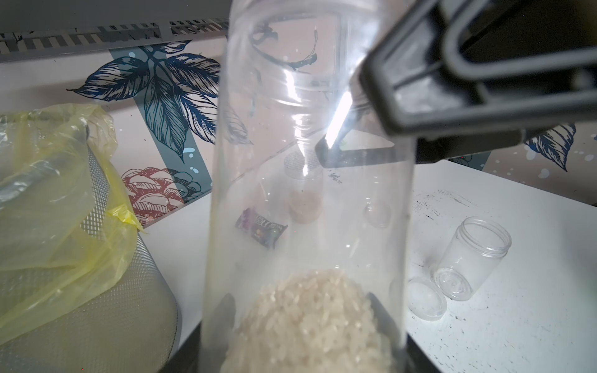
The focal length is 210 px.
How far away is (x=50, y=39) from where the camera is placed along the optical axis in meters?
0.23

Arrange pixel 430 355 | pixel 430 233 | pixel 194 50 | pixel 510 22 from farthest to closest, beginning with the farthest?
pixel 194 50 → pixel 430 233 → pixel 430 355 → pixel 510 22

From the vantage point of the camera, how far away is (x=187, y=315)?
0.33 metres

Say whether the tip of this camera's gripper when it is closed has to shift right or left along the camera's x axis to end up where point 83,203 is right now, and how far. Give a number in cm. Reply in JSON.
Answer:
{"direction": "left", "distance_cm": 14.6}

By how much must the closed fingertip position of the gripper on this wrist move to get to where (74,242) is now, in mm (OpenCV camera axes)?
(-154, -11, 50)

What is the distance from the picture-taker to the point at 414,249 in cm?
39.8

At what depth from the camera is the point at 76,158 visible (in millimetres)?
148

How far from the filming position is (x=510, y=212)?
17.81 inches

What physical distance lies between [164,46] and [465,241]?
62.2cm

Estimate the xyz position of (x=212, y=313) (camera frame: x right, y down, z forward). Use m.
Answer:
(-0.032, 0.047, 0.079)

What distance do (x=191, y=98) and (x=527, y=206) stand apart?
80.0 cm

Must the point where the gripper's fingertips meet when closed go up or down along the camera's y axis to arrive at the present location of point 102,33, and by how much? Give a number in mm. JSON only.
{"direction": "up", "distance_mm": 221}

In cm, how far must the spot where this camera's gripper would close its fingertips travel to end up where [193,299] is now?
33.2

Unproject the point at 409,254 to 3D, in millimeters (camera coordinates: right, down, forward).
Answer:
(208, 125, 389)

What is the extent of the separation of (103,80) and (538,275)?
0.83 m

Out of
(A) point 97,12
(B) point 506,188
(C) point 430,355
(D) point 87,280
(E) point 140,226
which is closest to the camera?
(D) point 87,280

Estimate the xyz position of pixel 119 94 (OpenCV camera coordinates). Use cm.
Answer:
(-34.8, -16.1, 41.0)

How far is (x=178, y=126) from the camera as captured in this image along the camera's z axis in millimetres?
504

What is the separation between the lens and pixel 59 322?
148 mm

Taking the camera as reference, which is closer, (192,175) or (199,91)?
(199,91)

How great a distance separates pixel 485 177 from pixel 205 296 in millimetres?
703

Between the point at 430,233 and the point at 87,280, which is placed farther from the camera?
the point at 430,233

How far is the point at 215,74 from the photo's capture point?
522mm

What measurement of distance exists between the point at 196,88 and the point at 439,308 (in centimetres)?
62.6

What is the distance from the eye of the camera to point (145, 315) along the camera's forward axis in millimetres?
248

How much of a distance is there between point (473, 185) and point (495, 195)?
47 millimetres
